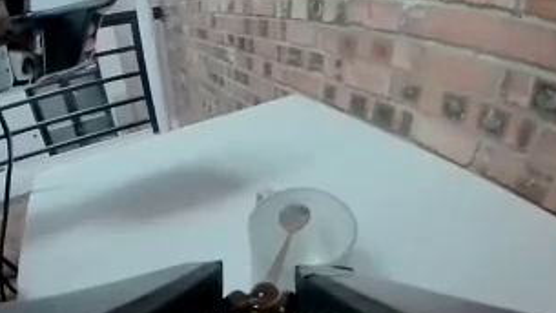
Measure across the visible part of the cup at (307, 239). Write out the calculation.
True size ~ 7.7 cm
Opposite edges: (248, 239), (356, 239)
Apparent size = 356 - 248 = 108 px
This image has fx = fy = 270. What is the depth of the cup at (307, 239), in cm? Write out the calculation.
Distance from the camera = focal length * true size / apparent size = 270 * 7.7 / 108 = 19.2 cm
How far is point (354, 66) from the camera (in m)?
0.524
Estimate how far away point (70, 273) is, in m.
0.250
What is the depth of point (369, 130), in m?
0.513
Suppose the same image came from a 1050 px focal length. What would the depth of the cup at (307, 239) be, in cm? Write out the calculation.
Distance from the camera = focal length * true size / apparent size = 1050 * 7.7 / 108 = 74.9 cm
